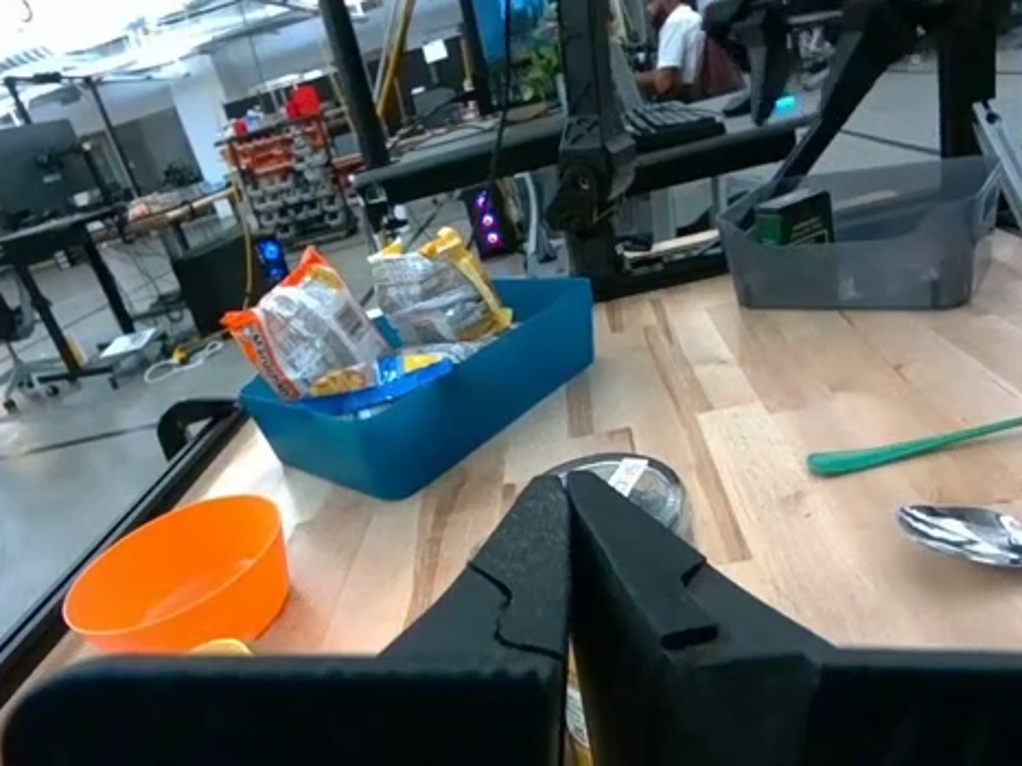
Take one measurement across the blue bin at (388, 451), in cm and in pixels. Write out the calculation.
Real size ≈ 27.1 cm
Edge pixels: (280, 458), (592, 331)
Size in the image = √((592 - 280)² + (458 - 331)²) = 337 px
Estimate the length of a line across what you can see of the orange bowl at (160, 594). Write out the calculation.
Real size ≈ 11.7 cm
Edge pixels: (65, 599), (285, 559)
Size in the image = √((285 - 65)² + (599 - 559)²) = 224 px
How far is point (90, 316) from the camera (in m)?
4.911
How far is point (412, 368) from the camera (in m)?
0.500
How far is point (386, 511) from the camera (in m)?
0.472
